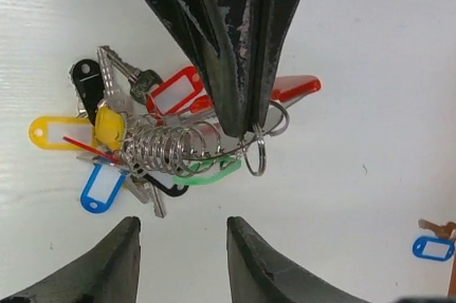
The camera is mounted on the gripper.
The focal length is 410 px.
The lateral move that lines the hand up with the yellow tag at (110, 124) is 4.6 cm left.
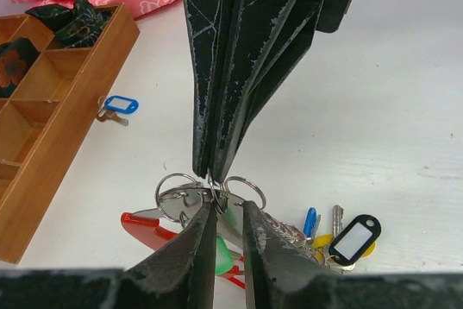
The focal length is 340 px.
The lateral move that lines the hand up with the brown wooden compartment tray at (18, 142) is 26.0 cm left.
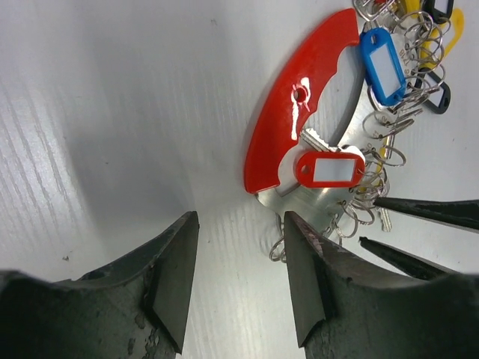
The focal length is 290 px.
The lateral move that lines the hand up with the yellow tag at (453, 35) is 15.3 cm right.
